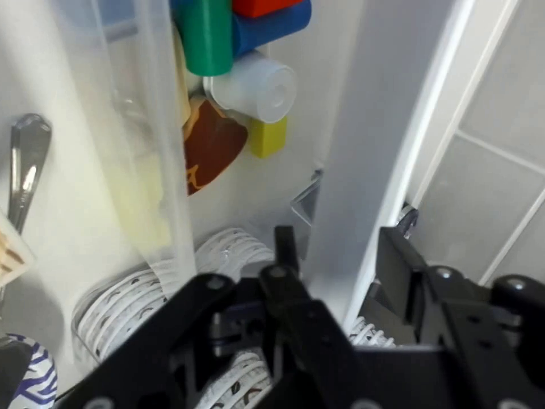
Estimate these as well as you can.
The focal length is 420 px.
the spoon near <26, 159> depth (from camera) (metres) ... 0.21
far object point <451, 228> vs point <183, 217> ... point <451, 228>
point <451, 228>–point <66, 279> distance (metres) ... 0.39
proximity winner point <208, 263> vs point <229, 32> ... point <229, 32>
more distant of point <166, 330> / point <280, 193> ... point <280, 193>
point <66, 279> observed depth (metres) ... 0.28
